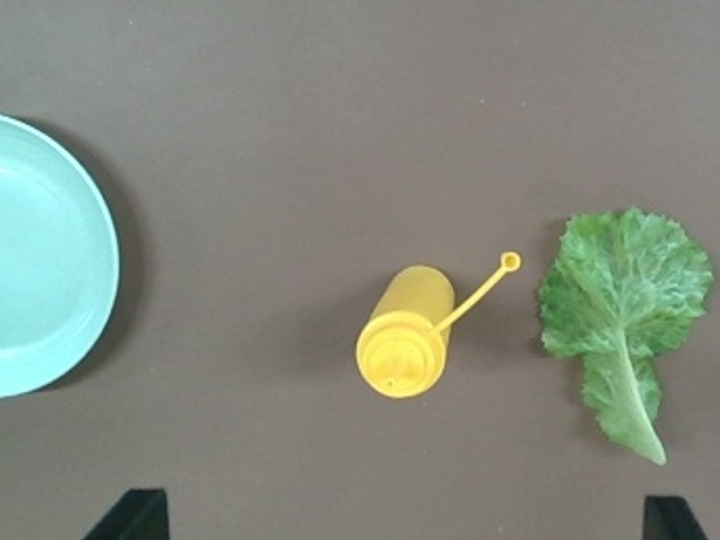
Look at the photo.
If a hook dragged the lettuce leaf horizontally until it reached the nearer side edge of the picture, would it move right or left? right
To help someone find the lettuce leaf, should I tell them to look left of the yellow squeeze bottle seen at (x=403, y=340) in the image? no
